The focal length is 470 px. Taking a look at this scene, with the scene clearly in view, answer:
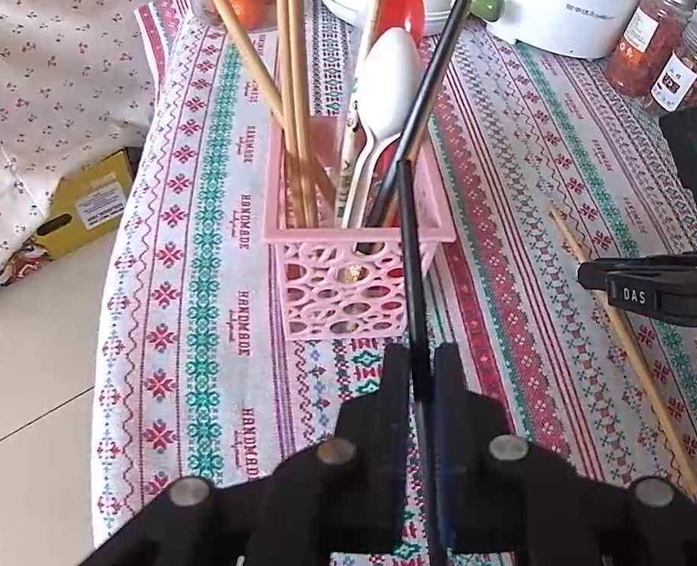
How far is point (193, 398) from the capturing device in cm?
23.9

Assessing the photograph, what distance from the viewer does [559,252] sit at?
312mm

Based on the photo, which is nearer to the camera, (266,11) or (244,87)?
(244,87)

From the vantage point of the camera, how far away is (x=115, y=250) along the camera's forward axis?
28.5 centimetres

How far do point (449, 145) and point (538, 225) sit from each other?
3.79 inches

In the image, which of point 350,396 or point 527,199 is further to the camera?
point 527,199

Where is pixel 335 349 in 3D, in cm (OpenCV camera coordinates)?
(-0.8, 3.7, 26.3)

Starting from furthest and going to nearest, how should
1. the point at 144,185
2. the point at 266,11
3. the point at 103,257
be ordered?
the point at 103,257
the point at 266,11
the point at 144,185

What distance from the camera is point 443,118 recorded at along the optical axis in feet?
1.234

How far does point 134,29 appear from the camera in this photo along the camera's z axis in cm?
49.4

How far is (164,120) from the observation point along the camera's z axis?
0.342 metres

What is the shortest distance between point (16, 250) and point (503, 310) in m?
0.589

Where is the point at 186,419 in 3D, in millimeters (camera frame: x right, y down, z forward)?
(-87, 72, 233)

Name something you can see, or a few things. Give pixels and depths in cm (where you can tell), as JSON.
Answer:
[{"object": "pink utensil basket", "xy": [349, 272], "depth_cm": 21.3}, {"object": "black chopstick", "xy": [412, 249]}]

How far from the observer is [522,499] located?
0.222ft

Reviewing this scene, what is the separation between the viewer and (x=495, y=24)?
0.450 m

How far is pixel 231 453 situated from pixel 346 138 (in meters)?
0.166

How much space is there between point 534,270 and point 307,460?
0.857 ft
